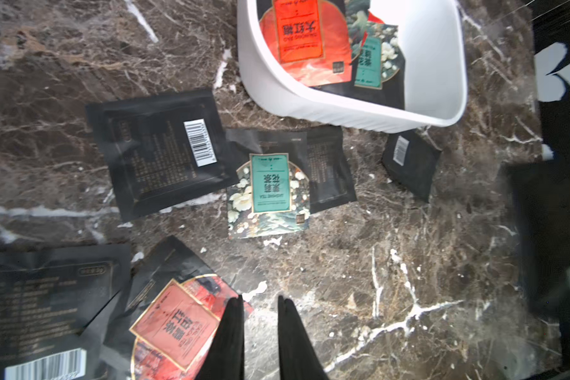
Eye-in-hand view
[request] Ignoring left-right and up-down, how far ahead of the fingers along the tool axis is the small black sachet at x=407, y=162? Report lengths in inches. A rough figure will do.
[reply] 8in
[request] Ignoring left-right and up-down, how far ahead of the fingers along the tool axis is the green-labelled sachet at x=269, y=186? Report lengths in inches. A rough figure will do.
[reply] 4in
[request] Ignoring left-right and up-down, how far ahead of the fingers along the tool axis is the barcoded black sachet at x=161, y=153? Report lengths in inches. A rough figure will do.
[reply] 4in
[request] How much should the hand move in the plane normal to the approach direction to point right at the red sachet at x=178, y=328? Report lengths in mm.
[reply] left: 64mm; down: 67mm
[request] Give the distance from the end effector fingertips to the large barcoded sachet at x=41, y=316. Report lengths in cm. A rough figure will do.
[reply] 14cm
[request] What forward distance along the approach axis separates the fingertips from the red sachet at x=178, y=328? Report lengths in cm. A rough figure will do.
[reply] 3cm
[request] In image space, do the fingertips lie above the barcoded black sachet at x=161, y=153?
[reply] no
